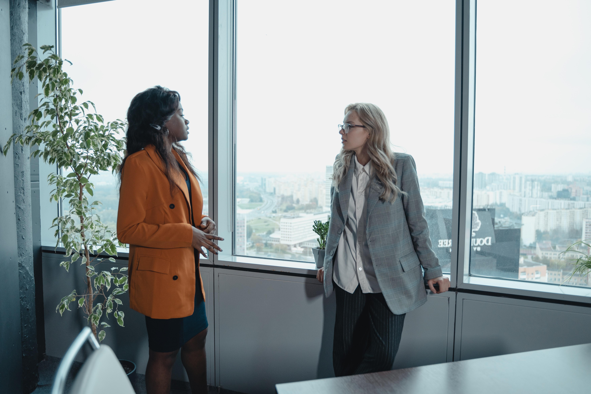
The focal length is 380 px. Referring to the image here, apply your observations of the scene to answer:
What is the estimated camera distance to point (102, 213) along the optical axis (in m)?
3.00

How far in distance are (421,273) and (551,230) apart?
31.6 inches

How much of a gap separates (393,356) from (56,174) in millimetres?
2895

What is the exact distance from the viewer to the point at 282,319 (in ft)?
7.89

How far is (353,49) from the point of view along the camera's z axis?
239cm

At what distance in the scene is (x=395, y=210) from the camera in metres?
1.77

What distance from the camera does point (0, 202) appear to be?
2225 millimetres

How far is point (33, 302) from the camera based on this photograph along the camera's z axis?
2.60 meters

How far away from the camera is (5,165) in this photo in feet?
7.43

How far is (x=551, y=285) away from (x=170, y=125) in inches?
85.2

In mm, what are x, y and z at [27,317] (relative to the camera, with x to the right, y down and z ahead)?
(-1798, 808, 2549)

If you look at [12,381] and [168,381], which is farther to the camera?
[12,381]

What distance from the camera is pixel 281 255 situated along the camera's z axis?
2.63 metres

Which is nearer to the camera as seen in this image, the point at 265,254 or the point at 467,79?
the point at 467,79

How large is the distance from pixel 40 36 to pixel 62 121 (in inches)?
40.2

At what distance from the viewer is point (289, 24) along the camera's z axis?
2.55 meters

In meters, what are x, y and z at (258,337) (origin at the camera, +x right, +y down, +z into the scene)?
(-0.24, 0.91, 2.46)

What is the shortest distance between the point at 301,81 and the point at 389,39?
24.0 inches

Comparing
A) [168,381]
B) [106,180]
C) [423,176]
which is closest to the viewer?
[168,381]

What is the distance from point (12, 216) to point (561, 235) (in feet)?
10.4

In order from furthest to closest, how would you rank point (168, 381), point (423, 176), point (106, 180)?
point (106, 180), point (423, 176), point (168, 381)

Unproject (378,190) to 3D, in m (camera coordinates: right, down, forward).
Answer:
(0.39, -0.03, 1.77)

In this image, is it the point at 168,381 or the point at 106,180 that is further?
the point at 106,180
